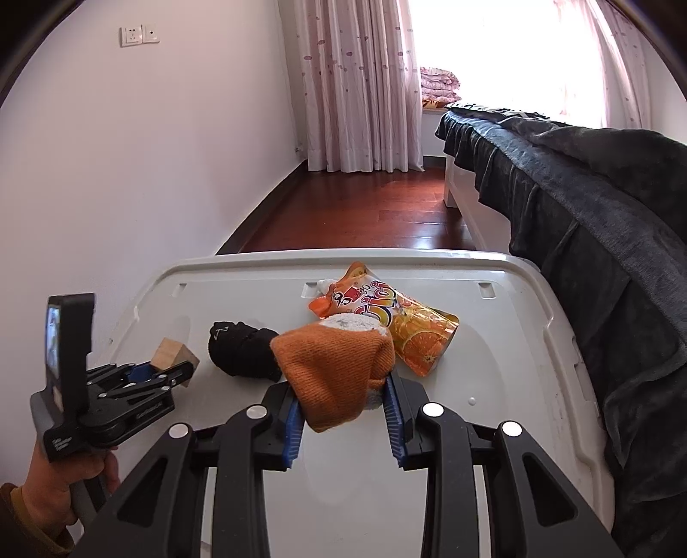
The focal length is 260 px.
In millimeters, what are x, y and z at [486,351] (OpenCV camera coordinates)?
(145, 55, 242)

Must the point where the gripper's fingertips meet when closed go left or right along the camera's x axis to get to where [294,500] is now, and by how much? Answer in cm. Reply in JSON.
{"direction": "left", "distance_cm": 4.1}

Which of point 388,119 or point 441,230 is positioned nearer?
point 441,230

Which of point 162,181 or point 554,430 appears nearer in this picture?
point 554,430

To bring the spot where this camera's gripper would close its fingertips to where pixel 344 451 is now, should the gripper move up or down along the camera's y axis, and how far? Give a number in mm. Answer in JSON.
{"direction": "down", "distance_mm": 89}

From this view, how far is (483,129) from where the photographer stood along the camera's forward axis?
0.549m

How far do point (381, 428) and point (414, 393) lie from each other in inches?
5.49

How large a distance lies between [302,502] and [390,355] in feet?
0.508

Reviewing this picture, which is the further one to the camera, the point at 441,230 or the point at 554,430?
the point at 441,230

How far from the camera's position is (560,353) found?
0.213m

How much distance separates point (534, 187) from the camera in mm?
314

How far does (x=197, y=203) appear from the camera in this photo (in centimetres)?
79.0

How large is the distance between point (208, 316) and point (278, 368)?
15.3cm

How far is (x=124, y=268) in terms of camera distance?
0.518 metres

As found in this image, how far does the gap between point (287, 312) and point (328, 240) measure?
852mm

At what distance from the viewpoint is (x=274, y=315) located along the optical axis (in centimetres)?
30.9

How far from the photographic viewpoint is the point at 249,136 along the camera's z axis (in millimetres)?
1048

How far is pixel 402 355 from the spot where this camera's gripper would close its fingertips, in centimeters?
11.3

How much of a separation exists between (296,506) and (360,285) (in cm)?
22.5

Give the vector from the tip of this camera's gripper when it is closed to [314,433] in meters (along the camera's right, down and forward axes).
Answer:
(-0.028, 0.079, 0.075)

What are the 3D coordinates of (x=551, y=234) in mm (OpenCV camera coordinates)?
(301, -93, 291)

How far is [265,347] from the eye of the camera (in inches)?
9.23

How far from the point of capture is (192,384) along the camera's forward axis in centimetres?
24.7

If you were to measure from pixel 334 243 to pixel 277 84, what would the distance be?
1.146m

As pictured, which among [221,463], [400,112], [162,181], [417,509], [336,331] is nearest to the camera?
[221,463]

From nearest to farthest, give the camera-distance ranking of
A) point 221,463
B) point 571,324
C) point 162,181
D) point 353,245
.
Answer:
point 221,463
point 571,324
point 162,181
point 353,245

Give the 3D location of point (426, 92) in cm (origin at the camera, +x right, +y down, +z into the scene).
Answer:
(55.5, -142.1, 134.3)
